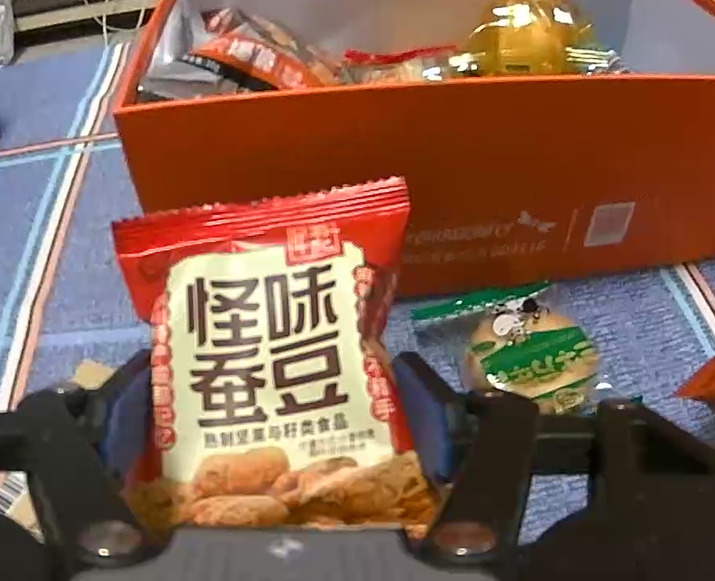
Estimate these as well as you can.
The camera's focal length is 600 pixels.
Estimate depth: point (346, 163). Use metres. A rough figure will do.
0.20 metres
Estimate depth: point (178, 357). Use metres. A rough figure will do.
0.14 metres
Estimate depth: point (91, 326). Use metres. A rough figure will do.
0.25 metres
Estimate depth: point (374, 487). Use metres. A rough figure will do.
0.12 metres
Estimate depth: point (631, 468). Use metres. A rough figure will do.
0.08 metres
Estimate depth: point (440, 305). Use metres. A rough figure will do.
0.24 metres
